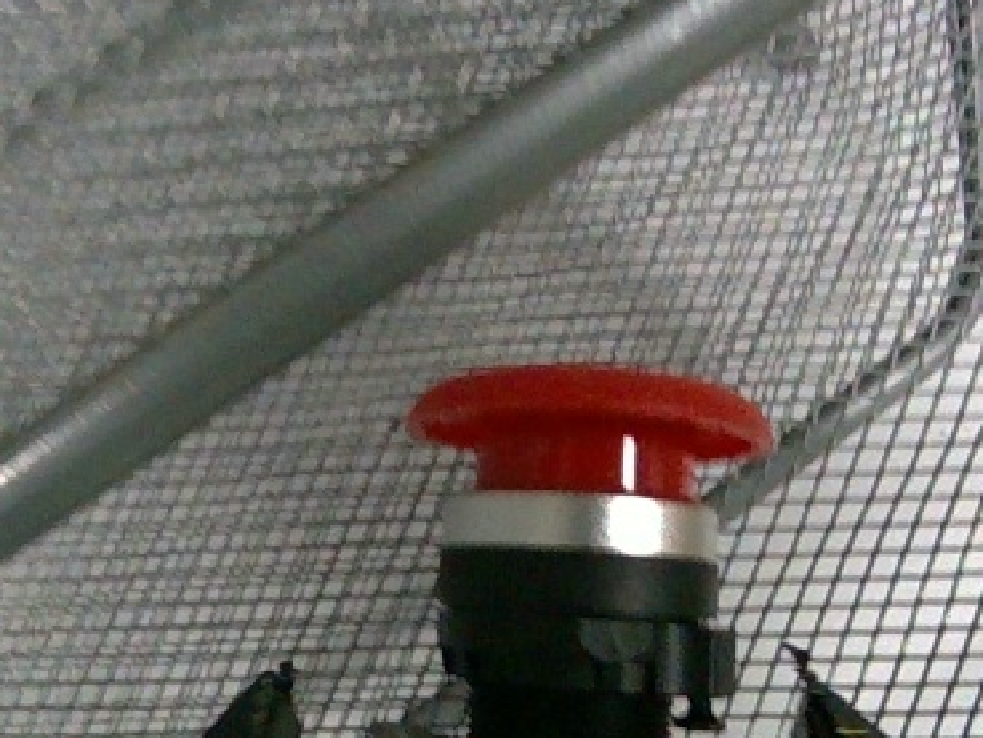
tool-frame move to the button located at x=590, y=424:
right 5 mm / up 26 mm / forward 2 mm
